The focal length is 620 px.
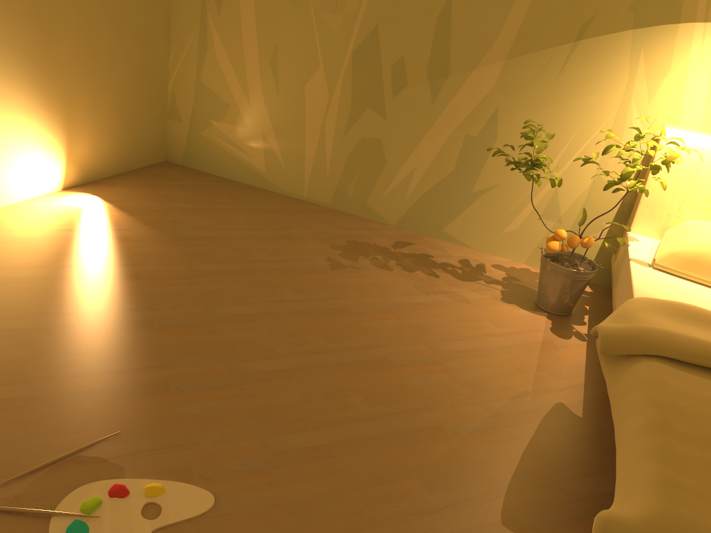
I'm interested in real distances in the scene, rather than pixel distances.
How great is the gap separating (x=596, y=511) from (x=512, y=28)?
90.6 inches

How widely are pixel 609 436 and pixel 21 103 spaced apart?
9.52 feet

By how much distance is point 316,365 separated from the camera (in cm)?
219

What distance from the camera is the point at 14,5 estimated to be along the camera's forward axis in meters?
2.72

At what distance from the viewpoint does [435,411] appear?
206 centimetres

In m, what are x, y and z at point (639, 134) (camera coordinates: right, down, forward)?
(1.25, -0.58, 2.72)

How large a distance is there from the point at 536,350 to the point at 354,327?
766 millimetres

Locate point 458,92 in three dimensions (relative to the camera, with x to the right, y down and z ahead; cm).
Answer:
(55, -92, 326)

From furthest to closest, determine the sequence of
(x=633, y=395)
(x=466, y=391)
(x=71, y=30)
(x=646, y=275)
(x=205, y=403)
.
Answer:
(x=71, y=30), (x=646, y=275), (x=466, y=391), (x=205, y=403), (x=633, y=395)

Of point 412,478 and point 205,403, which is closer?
point 412,478

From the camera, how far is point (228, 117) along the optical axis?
3.80 meters

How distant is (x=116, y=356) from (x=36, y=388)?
0.89 feet

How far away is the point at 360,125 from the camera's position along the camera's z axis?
352 centimetres

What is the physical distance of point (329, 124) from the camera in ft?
11.7

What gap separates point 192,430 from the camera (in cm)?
178

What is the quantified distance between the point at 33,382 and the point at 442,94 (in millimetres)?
2398

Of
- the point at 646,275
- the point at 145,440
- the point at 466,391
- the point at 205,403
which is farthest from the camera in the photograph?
the point at 646,275

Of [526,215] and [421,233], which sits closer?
[526,215]

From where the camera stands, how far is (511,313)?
2.84 metres

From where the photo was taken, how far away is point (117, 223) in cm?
302

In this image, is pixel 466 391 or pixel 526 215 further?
pixel 526 215

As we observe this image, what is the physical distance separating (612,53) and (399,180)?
1.26m

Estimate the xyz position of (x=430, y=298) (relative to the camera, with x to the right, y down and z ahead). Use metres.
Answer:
(0.34, 0.15, 2.84)
